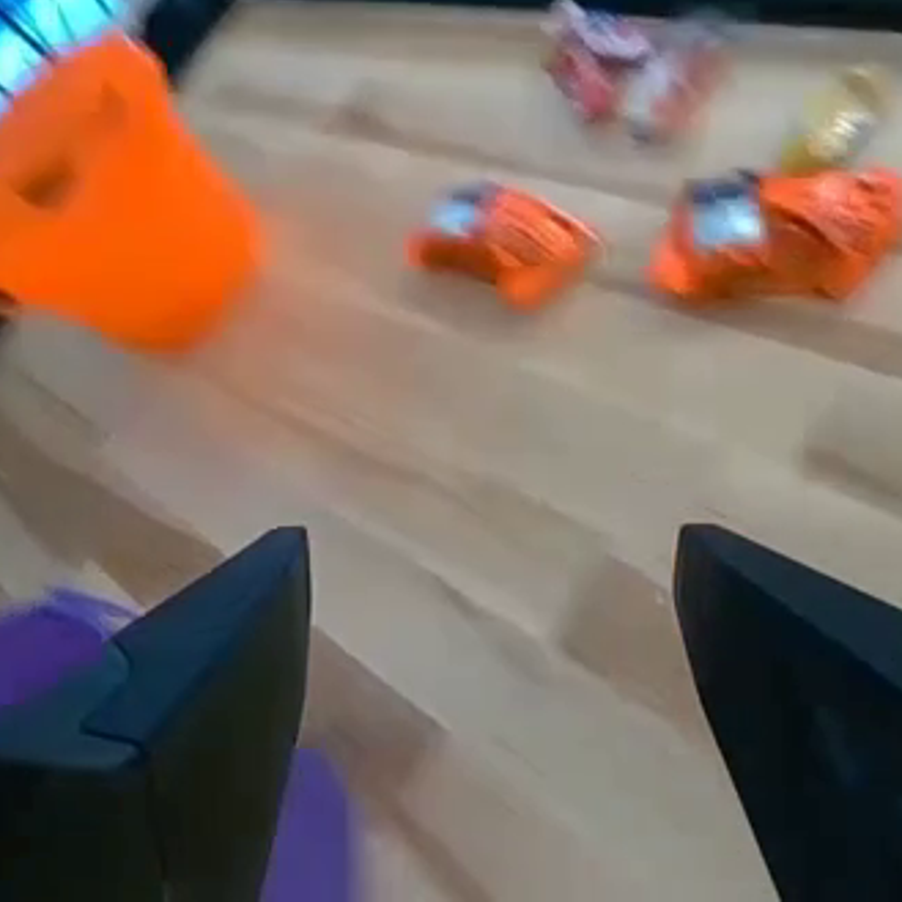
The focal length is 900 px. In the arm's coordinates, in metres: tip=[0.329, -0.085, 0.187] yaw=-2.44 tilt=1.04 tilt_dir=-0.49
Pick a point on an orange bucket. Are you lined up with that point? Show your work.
Orange bucket: at (89, 226)
Spot straight below the gripper: (835, 797)
Gap right in the image ~ -0.244 m
Gap up in the image ~ 0.246 m
Image right, in the arm's axes = (cos(yaw), sin(yaw)) = (cos(-2.44), sin(-2.44)) = (-0.764, -0.645)
Image up, in the arm's axes = (-sin(yaw), cos(yaw)) = (0.645, -0.764)
Move = gap right * image right + gap up * image up = -0.244 * (-0.764, -0.645) + 0.246 * (0.645, -0.764) = (0.345, -0.031) m
Target = tip + move = (0.329, -0.085) + (0.345, -0.031) = (0.674, -0.116) m
Distance to move = sqrt(0.345**2 + (-0.031)**2) = 0.346 m
Lined up (within 0.02 m)? 0.346 >= 0.02, so no
